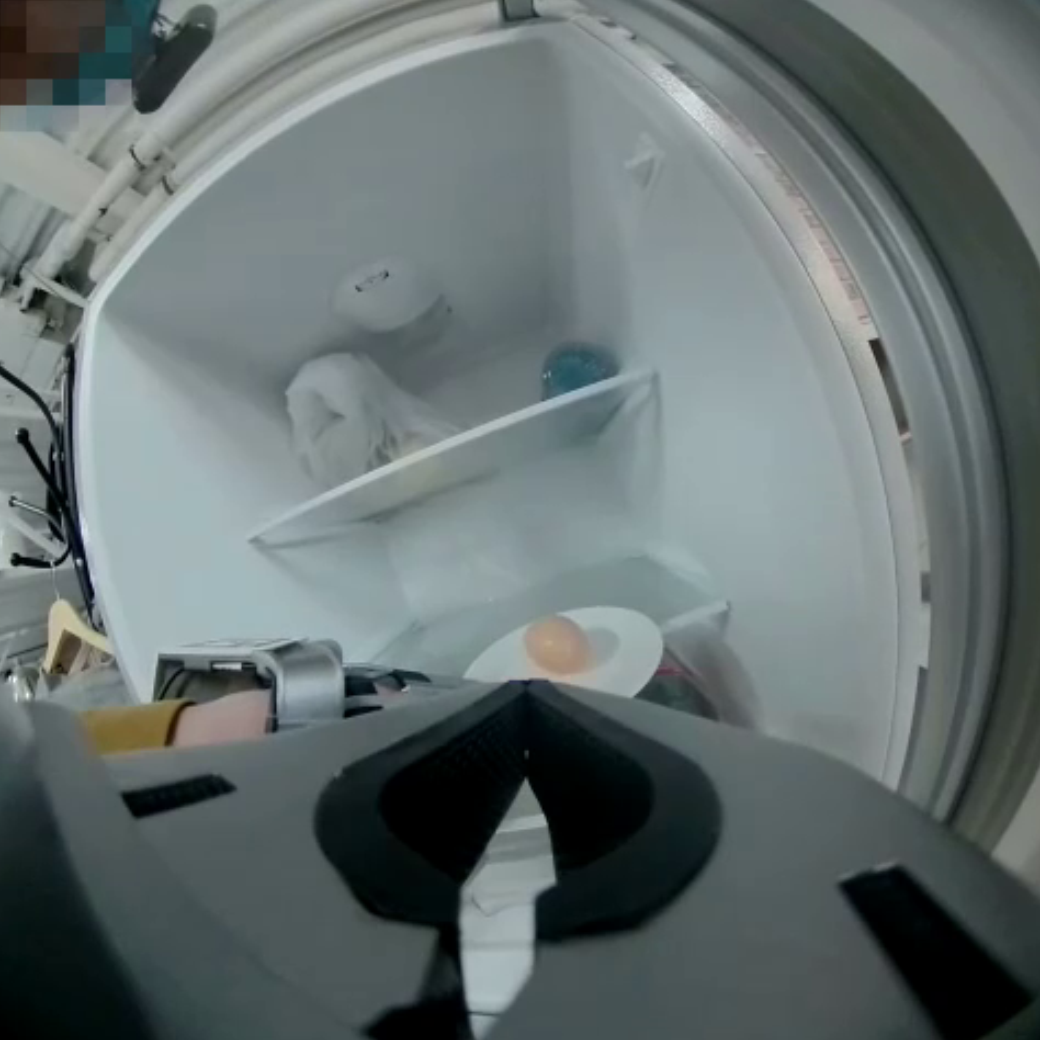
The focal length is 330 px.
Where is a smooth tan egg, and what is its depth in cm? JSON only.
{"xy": [558, 643], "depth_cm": 22.6}
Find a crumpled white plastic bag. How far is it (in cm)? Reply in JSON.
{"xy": [352, 413], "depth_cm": 35.6}
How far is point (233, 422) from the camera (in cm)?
28.8
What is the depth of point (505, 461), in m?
0.51
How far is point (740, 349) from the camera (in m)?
0.14
